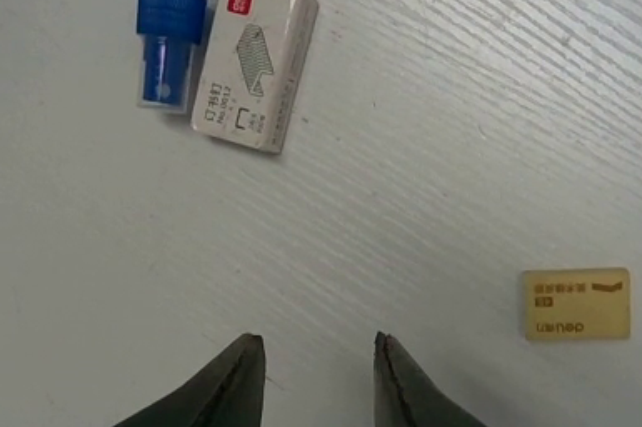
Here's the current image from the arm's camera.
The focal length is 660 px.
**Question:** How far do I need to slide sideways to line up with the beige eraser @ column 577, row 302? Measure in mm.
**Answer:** 81mm to the right.

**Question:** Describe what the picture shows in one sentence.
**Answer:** A gripper's two dark fingers reach over a pale, wood-grained surface holding a small printed box, a blue and clear plastic item, and a yellowish eraser.

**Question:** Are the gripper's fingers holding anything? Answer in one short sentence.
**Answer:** No, the gripper's fingers are empty.

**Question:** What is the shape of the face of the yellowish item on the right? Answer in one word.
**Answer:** Rectangular

